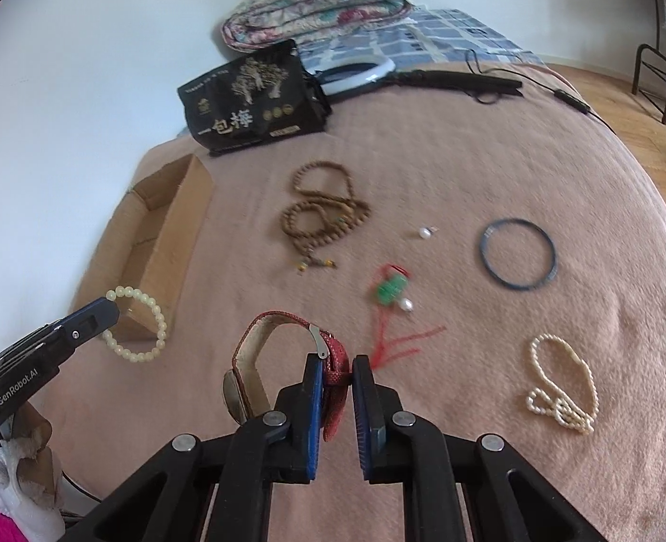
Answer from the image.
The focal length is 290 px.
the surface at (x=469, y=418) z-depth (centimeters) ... 16.0
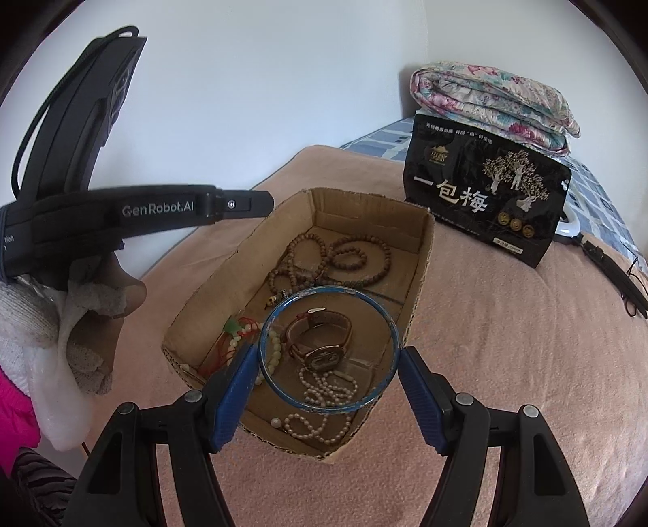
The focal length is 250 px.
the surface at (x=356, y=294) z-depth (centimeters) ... 13.8
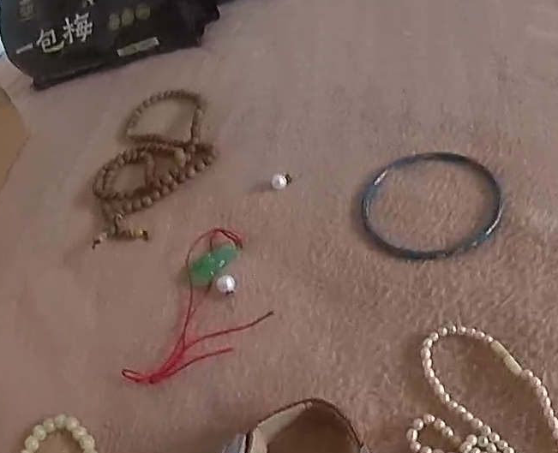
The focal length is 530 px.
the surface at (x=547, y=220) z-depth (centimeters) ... 22.8
